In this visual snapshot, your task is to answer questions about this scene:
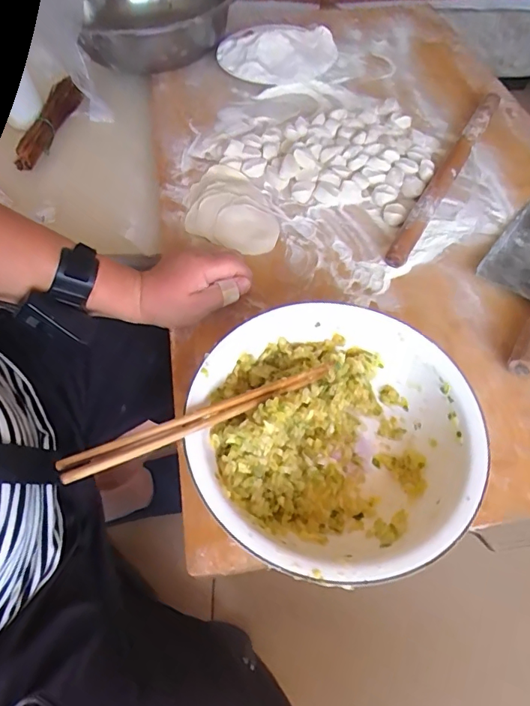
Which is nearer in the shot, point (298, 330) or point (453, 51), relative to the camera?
point (298, 330)

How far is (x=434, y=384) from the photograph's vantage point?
1.340 ft

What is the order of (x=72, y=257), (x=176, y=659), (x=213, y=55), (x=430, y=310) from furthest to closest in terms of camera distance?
(x=213, y=55) > (x=430, y=310) > (x=72, y=257) > (x=176, y=659)

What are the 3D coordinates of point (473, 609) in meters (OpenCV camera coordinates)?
(0.347, 0.427, 0.825)

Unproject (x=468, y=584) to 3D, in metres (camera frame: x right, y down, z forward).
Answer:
(0.343, 0.392, 0.836)

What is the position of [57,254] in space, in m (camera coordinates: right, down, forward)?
(-0.197, -0.093, 0.446)

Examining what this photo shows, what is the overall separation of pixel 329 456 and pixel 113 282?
0.268 meters

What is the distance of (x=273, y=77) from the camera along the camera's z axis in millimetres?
756

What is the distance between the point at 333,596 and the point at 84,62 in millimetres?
1000

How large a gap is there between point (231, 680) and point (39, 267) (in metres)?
0.393

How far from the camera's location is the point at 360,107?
2.383 feet

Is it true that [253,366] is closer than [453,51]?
Yes

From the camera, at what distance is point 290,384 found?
1.332ft

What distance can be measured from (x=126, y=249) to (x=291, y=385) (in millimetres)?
330

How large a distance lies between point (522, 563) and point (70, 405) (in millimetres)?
742

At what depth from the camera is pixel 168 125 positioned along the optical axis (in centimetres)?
73.1

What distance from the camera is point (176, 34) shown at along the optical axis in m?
0.732

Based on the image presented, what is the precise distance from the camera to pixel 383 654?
2.802 ft

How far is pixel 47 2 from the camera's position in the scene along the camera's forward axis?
73.8 centimetres

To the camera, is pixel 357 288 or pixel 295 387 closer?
pixel 295 387

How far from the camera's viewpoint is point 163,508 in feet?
2.689

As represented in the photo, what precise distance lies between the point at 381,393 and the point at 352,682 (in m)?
0.665

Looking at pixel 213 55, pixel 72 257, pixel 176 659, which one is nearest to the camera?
pixel 176 659
